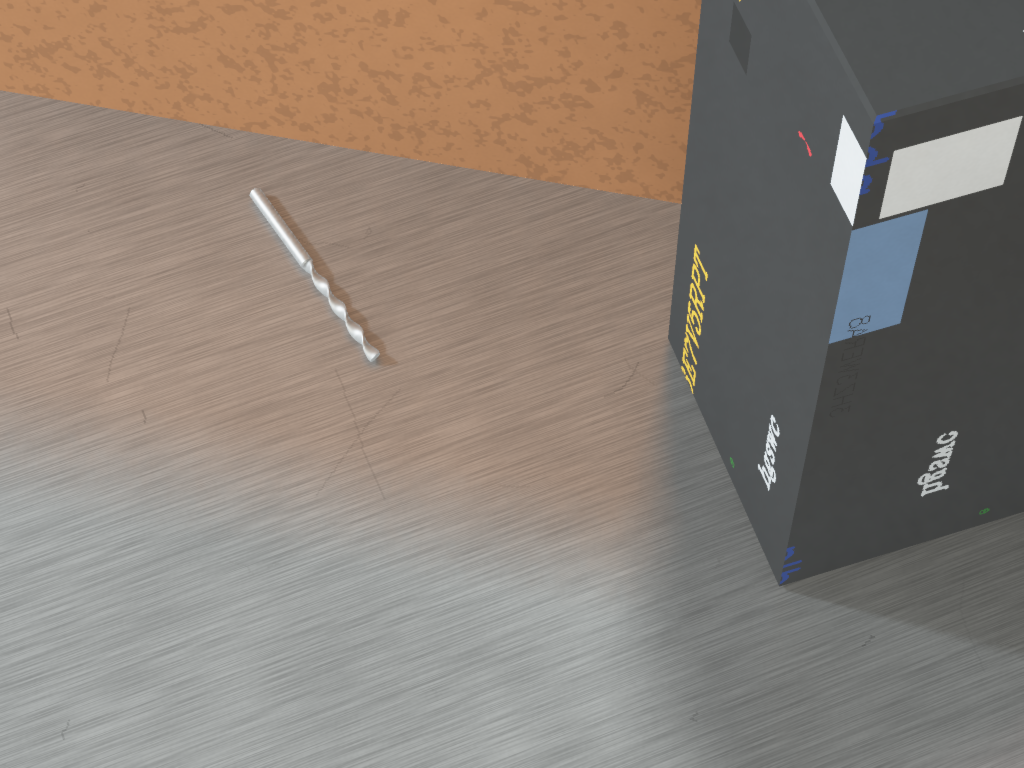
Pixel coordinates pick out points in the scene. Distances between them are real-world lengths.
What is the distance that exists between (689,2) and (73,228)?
153 mm

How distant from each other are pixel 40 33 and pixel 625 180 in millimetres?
138

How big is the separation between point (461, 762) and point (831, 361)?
11.5cm

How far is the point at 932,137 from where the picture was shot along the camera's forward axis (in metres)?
0.369

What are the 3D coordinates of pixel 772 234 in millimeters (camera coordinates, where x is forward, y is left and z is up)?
(426, -47, 27)

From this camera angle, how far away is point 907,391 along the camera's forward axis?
43.6 cm

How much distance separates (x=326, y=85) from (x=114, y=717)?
15.2 centimetres

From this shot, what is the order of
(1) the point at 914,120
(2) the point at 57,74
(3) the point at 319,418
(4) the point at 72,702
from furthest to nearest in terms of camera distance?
(2) the point at 57,74 → (3) the point at 319,418 → (4) the point at 72,702 → (1) the point at 914,120

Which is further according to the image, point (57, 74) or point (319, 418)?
point (57, 74)

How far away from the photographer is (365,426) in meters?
0.510

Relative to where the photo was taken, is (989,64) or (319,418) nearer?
(989,64)

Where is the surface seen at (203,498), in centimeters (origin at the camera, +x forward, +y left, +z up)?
(50.1, 6.5, -2.4)

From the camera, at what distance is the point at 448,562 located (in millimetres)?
492

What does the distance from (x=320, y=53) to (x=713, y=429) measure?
4.76 inches

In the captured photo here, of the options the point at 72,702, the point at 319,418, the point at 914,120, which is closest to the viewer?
the point at 914,120

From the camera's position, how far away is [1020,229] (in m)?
0.401

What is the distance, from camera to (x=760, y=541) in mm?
493

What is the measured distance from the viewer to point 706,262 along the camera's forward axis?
47.4 centimetres

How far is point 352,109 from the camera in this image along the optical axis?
53.9 cm

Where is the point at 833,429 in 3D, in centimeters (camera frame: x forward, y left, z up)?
(43.9, -6.0, -0.8)

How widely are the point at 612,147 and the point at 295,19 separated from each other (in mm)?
76

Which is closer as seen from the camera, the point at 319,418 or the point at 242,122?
the point at 319,418

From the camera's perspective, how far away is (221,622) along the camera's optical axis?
48.5cm
